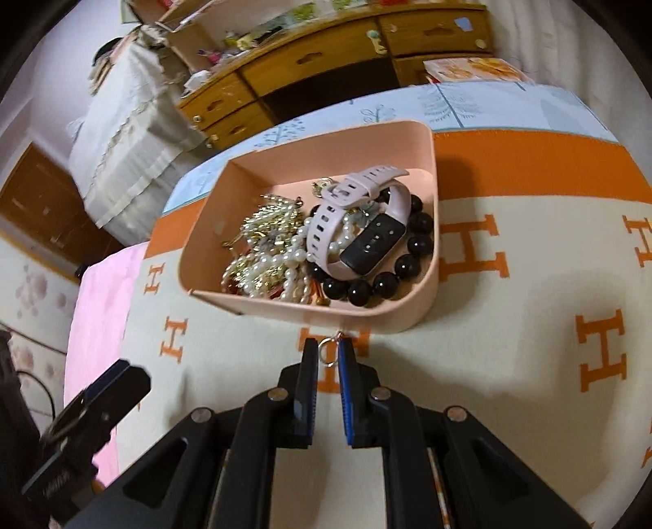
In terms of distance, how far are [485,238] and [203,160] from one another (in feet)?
4.05

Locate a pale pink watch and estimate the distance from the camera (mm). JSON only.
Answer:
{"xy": [359, 189], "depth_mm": 109}

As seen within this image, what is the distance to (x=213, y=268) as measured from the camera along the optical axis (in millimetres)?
188

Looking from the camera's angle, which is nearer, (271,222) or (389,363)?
(389,363)

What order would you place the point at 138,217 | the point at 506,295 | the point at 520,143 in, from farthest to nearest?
the point at 138,217
the point at 520,143
the point at 506,295

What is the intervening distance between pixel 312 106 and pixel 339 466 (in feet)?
3.33

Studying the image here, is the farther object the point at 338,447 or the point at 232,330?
the point at 232,330

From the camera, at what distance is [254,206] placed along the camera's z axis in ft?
0.72

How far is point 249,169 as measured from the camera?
8.29 inches

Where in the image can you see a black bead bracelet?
[409, 246]

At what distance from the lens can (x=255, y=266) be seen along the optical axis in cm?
15.4

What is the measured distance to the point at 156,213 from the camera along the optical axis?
1250mm

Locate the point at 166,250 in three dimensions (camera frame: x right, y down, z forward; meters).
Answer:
(-0.219, -0.041, 0.288)

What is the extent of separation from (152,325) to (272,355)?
7.40 inches

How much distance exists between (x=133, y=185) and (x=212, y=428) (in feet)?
5.08

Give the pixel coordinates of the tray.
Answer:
[432, 171]

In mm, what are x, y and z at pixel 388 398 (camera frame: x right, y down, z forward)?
(20, 39, 74)

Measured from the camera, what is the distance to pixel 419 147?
14.4 cm

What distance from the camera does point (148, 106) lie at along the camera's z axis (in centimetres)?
69.5

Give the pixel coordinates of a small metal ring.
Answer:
(326, 352)

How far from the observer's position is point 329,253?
15.4 cm
